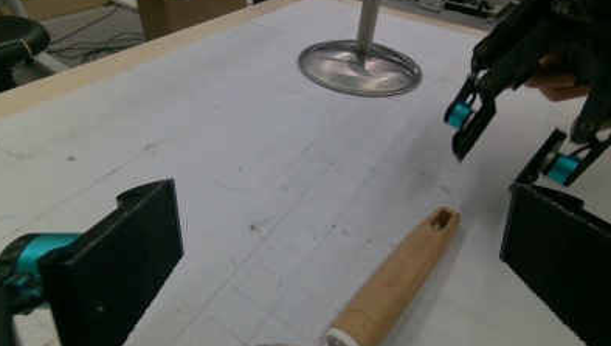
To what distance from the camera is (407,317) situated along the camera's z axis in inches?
7.01

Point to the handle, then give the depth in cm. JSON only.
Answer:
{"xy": [400, 281], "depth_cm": 17.3}

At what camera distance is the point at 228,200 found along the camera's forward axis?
0.231 meters

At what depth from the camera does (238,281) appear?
0.187m

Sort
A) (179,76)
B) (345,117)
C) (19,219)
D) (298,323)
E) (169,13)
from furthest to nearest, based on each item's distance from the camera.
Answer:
1. (169,13)
2. (179,76)
3. (345,117)
4. (19,219)
5. (298,323)

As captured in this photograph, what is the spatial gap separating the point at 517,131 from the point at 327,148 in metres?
0.193

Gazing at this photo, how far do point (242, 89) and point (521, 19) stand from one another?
0.799ft

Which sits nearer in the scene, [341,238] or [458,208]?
[341,238]

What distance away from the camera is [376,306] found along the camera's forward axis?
0.528ft

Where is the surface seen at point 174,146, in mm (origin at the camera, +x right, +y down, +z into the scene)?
(-105, -21, 270)

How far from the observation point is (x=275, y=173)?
25.6 cm

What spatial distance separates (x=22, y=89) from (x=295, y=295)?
0.328 metres

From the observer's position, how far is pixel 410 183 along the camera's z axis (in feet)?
0.846

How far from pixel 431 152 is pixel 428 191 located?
0.167 feet

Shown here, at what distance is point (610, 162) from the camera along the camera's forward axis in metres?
0.299

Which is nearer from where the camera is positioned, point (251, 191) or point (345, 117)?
point (251, 191)

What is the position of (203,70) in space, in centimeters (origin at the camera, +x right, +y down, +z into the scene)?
(-11.2, -11.3, 37.2)

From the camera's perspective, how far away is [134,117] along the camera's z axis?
0.971ft
